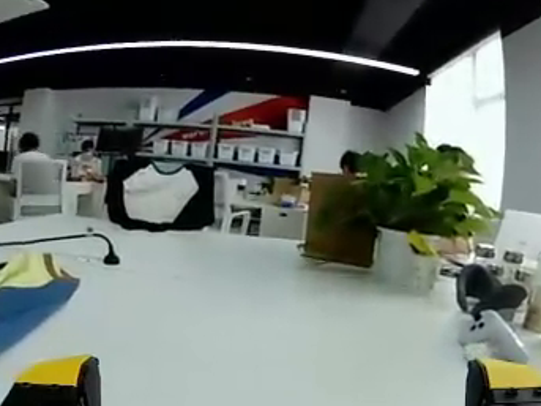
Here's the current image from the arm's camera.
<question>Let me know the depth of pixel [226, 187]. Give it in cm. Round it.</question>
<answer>278</answer>
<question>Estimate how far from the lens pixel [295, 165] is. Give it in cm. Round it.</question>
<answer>527</answer>
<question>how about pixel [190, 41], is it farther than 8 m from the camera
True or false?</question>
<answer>false</answer>
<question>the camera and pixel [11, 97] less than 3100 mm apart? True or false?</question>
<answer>false</answer>
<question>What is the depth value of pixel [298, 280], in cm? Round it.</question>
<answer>72</answer>
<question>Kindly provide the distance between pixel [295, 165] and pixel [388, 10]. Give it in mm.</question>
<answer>2950</answer>
